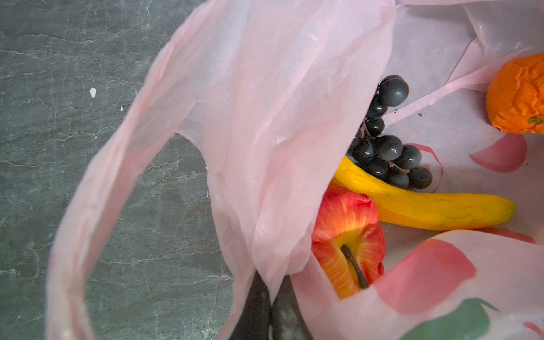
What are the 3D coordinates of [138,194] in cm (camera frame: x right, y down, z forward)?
(-11.4, 2.6, 16.3)

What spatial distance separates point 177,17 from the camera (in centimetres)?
20.6

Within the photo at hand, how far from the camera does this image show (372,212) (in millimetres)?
125

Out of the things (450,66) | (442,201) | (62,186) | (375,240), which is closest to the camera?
(375,240)

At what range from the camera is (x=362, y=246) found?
0.12 m

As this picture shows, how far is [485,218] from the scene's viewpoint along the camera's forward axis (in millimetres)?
140

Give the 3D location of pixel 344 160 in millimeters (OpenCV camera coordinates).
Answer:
(56, -2, 145)

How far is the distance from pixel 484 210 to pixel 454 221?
24 mm

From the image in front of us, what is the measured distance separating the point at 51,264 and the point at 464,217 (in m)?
0.32

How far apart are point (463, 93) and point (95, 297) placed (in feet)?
1.22

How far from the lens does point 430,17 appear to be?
21.6 centimetres

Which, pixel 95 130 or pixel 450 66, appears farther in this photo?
pixel 450 66

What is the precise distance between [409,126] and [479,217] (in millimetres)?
86

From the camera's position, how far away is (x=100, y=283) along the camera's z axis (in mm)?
147

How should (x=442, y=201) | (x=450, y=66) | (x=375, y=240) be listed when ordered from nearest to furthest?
(x=375, y=240), (x=442, y=201), (x=450, y=66)

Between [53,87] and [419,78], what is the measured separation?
0.36 m

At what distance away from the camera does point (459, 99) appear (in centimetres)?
19.3

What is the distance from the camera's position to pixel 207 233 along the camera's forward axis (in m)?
0.16

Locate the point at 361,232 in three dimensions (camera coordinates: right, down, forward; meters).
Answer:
(0.057, 0.041, 0.120)

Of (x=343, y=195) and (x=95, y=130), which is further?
(x=95, y=130)

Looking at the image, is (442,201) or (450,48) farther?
(450,48)

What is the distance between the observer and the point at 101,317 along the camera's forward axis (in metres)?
0.14

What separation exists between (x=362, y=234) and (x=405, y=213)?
4.4 cm
